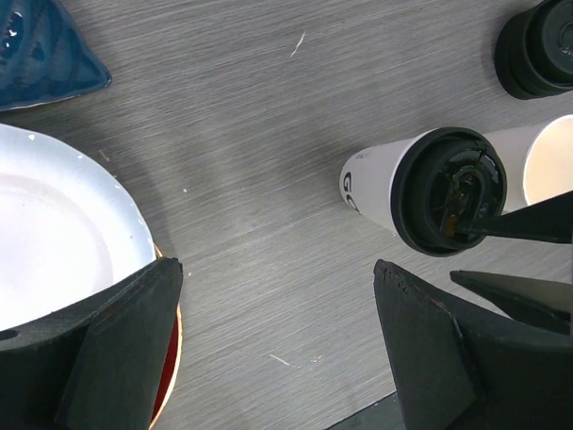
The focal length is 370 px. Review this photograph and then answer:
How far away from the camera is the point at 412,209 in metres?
0.24

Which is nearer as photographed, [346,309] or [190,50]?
[190,50]

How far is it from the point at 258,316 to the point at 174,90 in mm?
211

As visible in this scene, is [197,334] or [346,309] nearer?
[197,334]

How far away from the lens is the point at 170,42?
0.29m

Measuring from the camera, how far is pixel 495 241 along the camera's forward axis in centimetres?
41.8

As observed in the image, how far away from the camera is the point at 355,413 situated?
39.8 cm

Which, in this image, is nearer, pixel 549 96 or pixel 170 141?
pixel 170 141

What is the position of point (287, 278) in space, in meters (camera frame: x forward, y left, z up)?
(0.350, -0.001, -0.060)

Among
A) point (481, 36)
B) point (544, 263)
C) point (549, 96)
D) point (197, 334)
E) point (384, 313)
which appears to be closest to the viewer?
point (384, 313)

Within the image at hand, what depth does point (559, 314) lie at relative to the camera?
0.15 m

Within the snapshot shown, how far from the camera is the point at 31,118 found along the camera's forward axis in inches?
10.66

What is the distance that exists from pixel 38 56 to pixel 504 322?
310 millimetres

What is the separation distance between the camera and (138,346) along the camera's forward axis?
0.10 meters

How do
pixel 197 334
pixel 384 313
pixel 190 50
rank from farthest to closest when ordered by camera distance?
pixel 197 334
pixel 190 50
pixel 384 313

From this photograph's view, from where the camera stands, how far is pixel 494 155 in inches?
9.39

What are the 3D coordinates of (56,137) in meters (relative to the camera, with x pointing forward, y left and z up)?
(0.277, 0.175, 0.059)

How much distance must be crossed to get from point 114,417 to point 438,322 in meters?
0.08

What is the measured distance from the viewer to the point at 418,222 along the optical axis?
236mm

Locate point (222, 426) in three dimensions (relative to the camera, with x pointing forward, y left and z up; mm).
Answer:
(354, 62, -205)

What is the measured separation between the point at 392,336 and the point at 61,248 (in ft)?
0.85

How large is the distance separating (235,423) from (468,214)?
290 mm

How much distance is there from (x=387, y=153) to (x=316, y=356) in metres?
0.22
